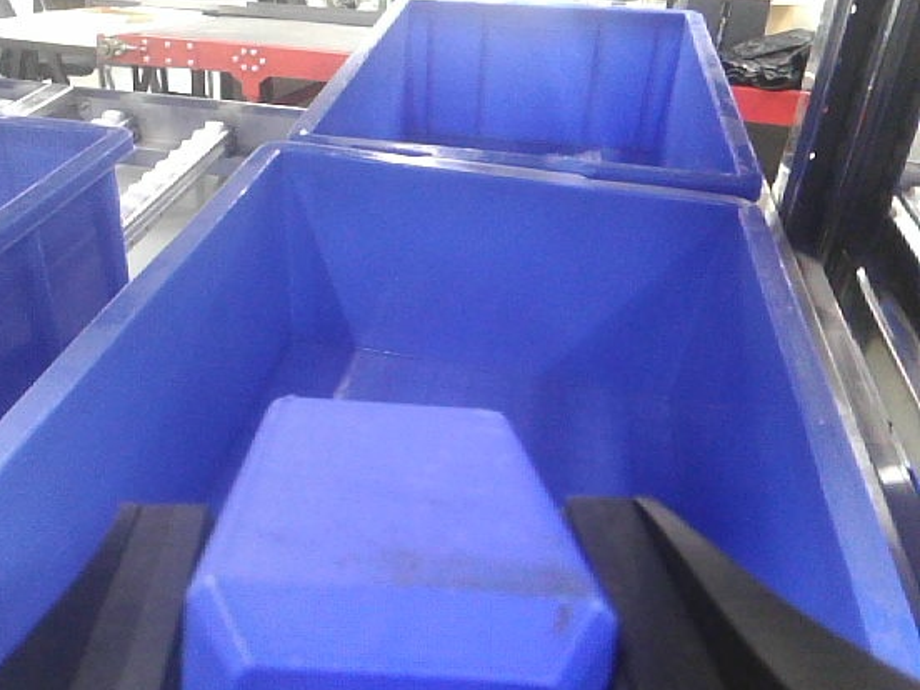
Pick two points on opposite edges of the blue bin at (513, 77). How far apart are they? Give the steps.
Physical size ≈ 35.8 cm
Edge pixels: (352, 56), (736, 107)
Size in pixels = √((736 - 352)² + (107 - 56)²) = 387 px
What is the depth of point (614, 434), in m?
0.609
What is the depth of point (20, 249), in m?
0.533
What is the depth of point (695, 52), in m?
0.848
